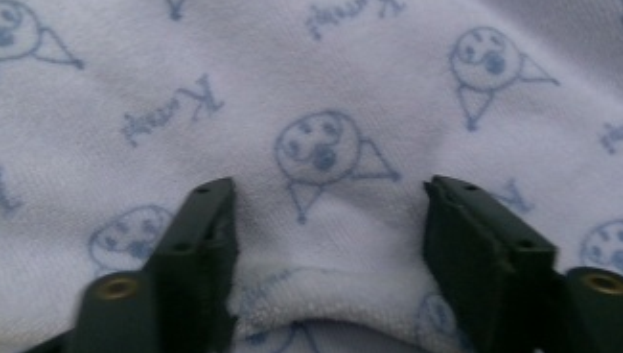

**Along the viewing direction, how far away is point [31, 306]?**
It's about 9.1 centimetres away.

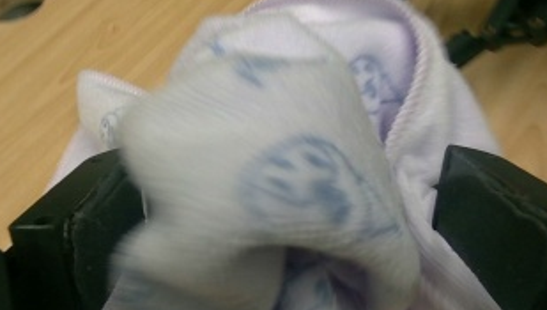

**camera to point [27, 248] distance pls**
It's about 6.5 centimetres away.

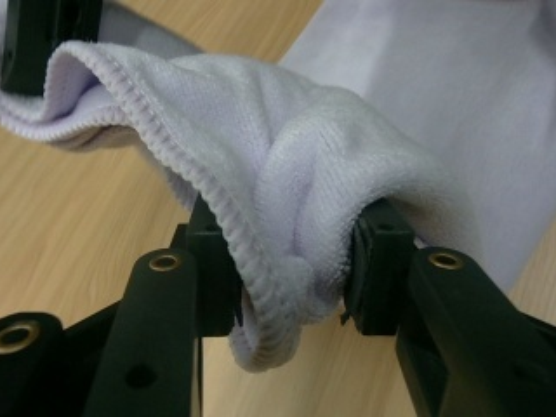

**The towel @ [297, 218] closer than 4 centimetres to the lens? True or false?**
False

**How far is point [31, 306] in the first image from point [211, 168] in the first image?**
They're about 5.4 centimetres apart.

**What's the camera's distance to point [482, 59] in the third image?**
Roughly 23.6 centimetres.

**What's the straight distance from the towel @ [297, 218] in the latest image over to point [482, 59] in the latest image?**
Around 21.1 centimetres.

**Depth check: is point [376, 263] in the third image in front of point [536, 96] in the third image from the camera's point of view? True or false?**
True

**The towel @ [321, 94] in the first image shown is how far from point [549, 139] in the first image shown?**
Somewhere around 7.5 centimetres.

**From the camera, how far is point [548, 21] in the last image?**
The camera is 23.1 centimetres from point [548, 21] in the last image.

